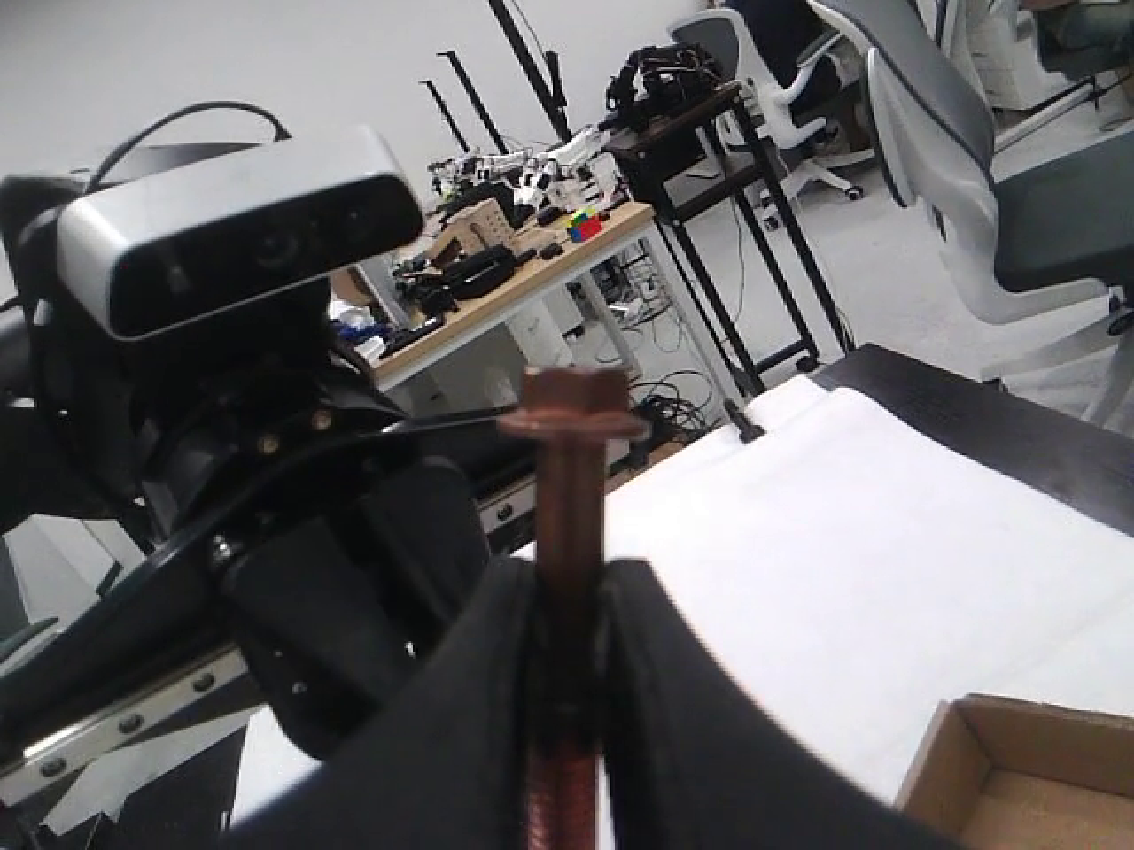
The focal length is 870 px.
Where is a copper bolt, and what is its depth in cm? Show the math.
Location: (576, 408)
Endpoints: (570, 368), (597, 769)
Apparent size = sqrt((597 - 570)^2 + (769 - 368)^2) = 402 px
Actual size: about 4.9 cm
Depth = focal length * actual size / apparent size = 870 * 4.9 / 402 = 10.6 cm
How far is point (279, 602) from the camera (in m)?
0.17
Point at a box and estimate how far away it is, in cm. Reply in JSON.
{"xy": [1014, 774], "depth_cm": 38.9}
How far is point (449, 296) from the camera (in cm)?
198.8
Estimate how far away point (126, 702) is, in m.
0.18
